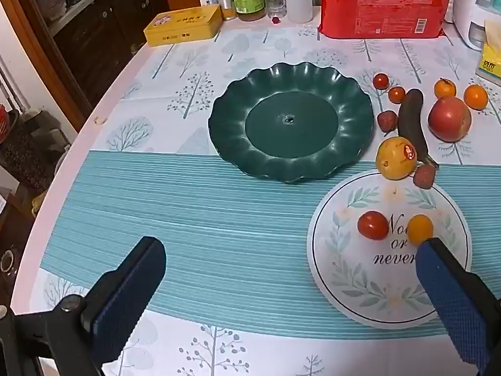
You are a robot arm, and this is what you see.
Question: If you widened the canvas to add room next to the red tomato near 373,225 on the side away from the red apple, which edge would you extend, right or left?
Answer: left

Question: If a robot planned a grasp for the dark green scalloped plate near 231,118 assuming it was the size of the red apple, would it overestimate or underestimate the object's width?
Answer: underestimate

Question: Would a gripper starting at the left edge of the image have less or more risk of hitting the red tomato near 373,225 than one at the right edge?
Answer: less

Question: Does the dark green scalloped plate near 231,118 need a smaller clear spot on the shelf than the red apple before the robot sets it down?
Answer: no

